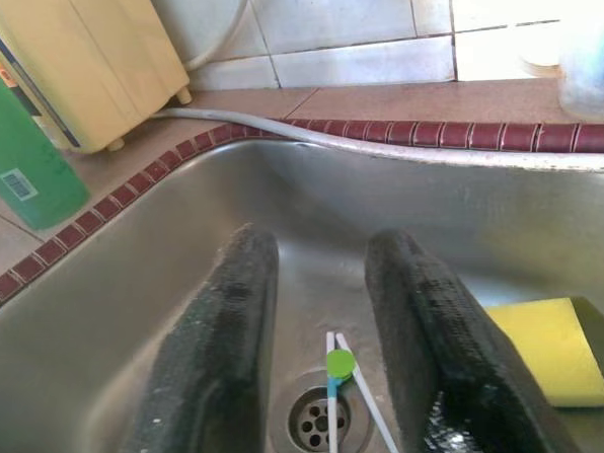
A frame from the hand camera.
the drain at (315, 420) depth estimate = 32.6 cm.
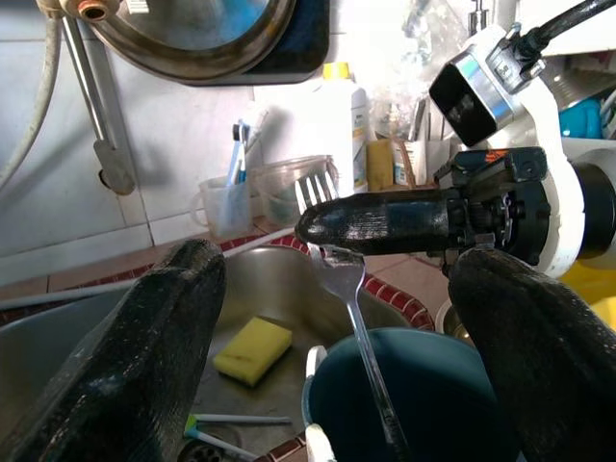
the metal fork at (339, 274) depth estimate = 18.8 cm.
